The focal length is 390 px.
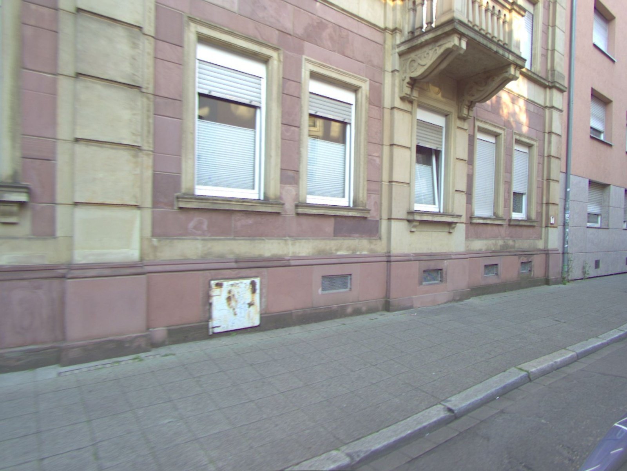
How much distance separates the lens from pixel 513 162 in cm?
925

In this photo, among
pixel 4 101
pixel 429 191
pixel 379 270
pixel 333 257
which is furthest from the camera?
pixel 429 191

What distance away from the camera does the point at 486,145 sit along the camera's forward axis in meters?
8.79

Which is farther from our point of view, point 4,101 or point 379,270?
point 379,270

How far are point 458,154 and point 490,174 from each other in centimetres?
186

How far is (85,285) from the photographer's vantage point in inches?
151

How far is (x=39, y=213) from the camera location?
12.3ft

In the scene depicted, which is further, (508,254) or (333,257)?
(508,254)

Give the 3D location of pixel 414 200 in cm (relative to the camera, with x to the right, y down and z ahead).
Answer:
(178, -59, 684)

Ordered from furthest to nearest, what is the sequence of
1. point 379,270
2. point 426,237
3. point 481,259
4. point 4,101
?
point 481,259 → point 426,237 → point 379,270 → point 4,101

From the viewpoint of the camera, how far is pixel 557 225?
10.4m

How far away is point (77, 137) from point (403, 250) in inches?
196

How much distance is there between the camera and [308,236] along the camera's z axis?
5.65 meters

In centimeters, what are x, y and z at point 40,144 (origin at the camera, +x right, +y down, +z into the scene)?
(-263, -84, 375)

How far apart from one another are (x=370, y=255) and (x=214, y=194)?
2.71 m

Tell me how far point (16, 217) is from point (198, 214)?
1.74m

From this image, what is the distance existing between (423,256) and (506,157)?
12.7ft

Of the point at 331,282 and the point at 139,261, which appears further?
the point at 331,282

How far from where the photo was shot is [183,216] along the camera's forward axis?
4.58 m

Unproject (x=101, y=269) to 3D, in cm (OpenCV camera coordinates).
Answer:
(-212, 33, 390)

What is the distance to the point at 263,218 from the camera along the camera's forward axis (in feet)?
17.1

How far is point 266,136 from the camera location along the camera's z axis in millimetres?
5352

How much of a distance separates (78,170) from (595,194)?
47.7 feet
